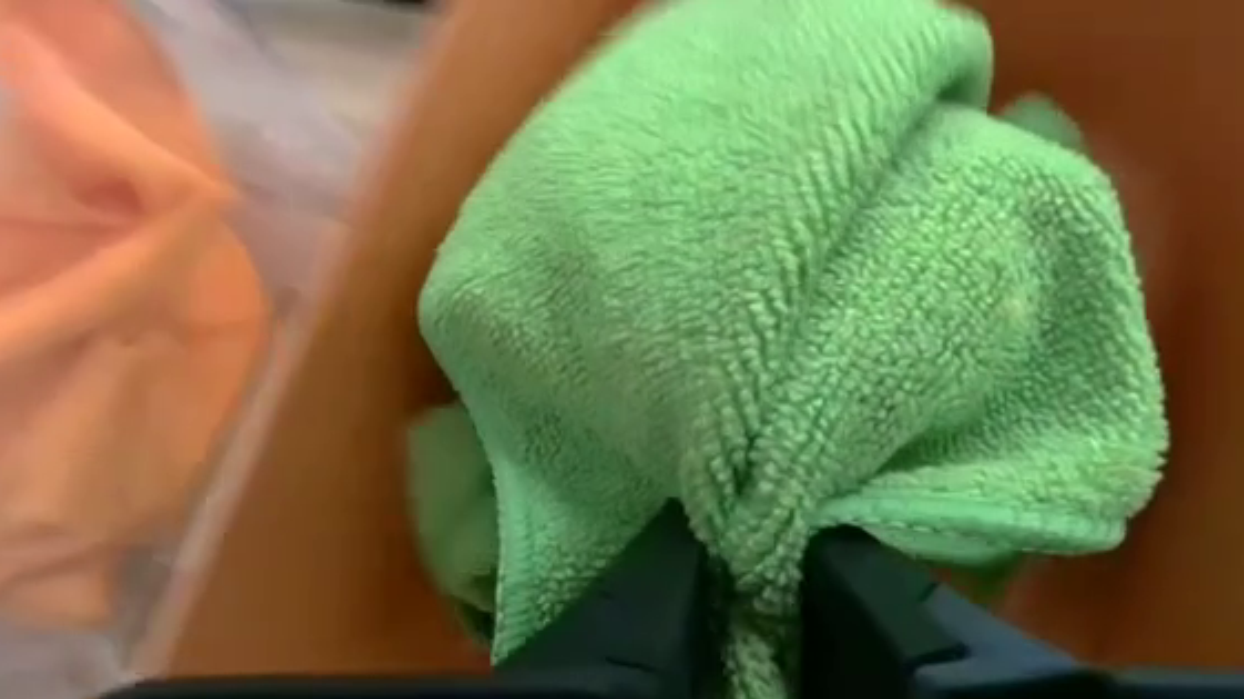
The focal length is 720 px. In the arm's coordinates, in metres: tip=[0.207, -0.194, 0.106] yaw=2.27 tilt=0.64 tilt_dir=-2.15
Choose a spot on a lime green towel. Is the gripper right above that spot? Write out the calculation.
Lime green towel: at (801, 333)
Where the gripper would land: (752, 523)
Offset right in the image ≈ 0.009 m
Offset up in the image ≈ 0.021 m
Image right, in the arm's axes = (cos(yaw), sin(yaw)) = (cos(2.27), sin(2.27)) = (-0.644, 0.765)
Image up, in the arm's axes = (-sin(yaw), cos(yaw)) = (-0.765, -0.644)
Move = offset right × image right + offset up × image up = 0.009 × (-0.644, 0.765) + 0.021 × (-0.765, -0.644) = (-0.022, -0.007) m
Target = tip + move = (0.207, -0.194) + (-0.022, -0.007) = (0.185, -0.201) m
Distance to move = √((-0.022)² + (-0.007)²) = 0.023 m
Lined up (within 0.02 m)? 0.023 ≥ 0.02, so no
